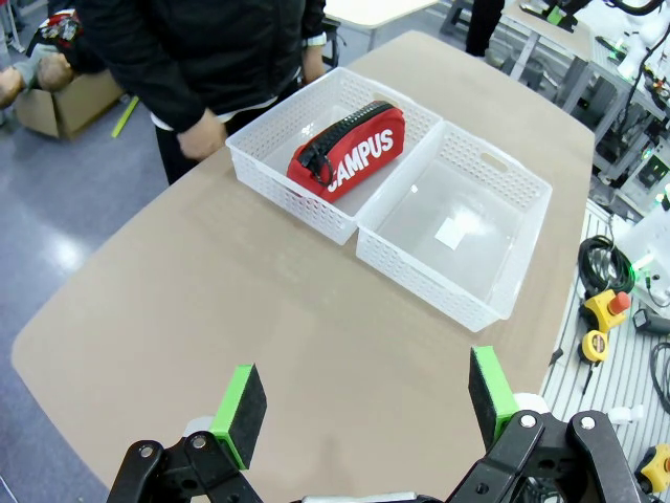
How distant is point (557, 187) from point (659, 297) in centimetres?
42.6

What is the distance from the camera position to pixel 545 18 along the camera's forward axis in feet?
5.135

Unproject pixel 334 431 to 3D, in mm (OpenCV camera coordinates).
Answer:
(-4, 190, 388)

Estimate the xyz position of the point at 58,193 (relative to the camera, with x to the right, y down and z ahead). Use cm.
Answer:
(-143.8, -33.3, 155.7)

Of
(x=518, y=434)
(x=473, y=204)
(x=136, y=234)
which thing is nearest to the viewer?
(x=518, y=434)

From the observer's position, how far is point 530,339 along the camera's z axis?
0.485 meters

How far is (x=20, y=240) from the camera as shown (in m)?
1.386

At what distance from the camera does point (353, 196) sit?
56.9cm

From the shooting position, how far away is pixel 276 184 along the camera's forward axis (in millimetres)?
490

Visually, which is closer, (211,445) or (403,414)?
(211,445)

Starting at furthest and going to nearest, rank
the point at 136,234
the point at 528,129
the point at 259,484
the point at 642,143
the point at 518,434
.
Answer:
the point at 642,143 → the point at 528,129 → the point at 136,234 → the point at 259,484 → the point at 518,434

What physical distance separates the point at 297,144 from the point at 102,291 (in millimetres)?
379

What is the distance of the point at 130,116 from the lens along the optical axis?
1.870 meters

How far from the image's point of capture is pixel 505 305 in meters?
0.433

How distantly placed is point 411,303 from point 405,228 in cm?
11.8

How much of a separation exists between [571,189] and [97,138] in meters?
2.195

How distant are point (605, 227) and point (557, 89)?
74.24 inches

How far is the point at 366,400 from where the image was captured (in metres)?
0.412

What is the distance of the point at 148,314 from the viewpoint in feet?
1.384

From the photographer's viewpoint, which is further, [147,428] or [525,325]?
[525,325]

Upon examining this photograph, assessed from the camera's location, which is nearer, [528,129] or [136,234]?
[136,234]

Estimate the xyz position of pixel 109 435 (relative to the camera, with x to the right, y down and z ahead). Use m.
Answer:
(-0.256, 0.198, 0.338)

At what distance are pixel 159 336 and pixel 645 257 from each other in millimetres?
992
